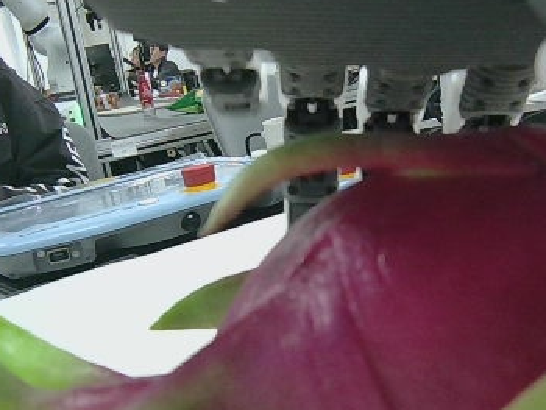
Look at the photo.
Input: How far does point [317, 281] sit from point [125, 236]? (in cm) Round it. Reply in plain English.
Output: Point [125, 236] and point [317, 281] are 48 cm apart.
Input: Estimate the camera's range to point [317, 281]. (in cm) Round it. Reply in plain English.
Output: The distance between the lens and point [317, 281] is 11 cm.
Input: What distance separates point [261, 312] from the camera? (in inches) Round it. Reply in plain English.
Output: Point [261, 312] is at a depth of 4 in.
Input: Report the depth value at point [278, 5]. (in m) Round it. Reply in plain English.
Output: The estimated depth of point [278, 5] from the camera is 0.09 m.
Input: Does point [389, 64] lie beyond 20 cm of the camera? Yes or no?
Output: no
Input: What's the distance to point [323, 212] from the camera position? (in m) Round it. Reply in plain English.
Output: From the viewpoint of this photo, point [323, 212] is 0.12 m away.
